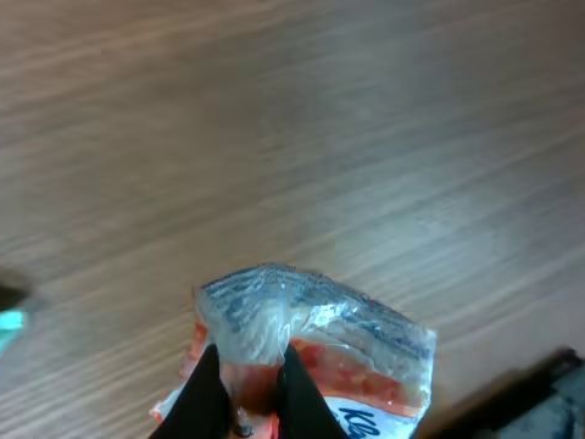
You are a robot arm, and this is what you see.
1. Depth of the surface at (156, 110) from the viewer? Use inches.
7.0 inches
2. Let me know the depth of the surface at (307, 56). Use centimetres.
20.1 centimetres
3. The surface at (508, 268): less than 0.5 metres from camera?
yep
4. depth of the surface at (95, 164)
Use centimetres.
17.2 centimetres
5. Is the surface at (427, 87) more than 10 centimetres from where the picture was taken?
yep
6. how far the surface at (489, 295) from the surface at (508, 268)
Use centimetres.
2.6 centimetres
